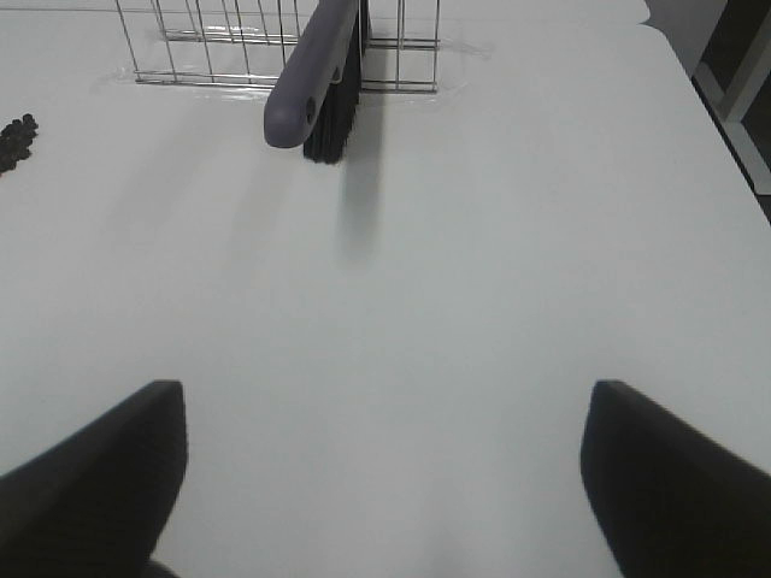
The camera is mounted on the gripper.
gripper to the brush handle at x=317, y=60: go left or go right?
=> left
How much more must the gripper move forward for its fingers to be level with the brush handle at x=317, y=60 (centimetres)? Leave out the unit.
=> 32.0
